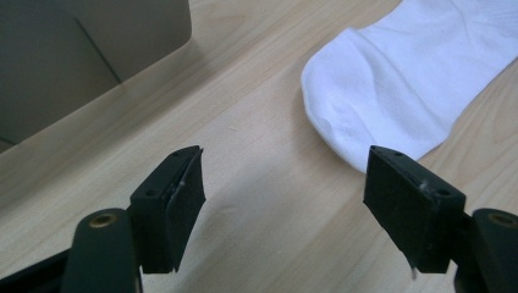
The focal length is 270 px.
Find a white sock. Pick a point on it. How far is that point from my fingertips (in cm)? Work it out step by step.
Where the fingertips would meet: at (281, 164), depth ≈ 11.4 cm
White sock: at (395, 78), depth ≈ 16.8 cm
Ahead = object depth − fingertip depth = 16.8 − 11.4 = 5.4 cm
Right of the fingertips ≈ 7.7 cm
Down from the fingertips ≈ -5.1 cm
Straight-line distance = √(ahead² + right² + down²) = √(5.4² + 7.7² + (-5.1)²) = 10.7 cm
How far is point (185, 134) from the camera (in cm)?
14.4
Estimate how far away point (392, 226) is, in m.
0.08
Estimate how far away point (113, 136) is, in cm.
14.0
